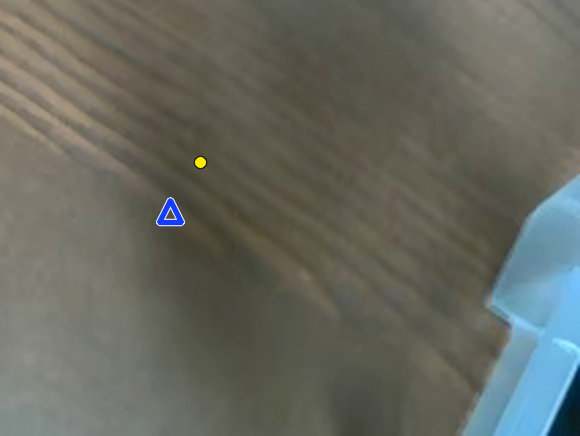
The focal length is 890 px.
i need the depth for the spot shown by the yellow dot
15.8 in
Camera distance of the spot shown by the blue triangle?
15.5 in
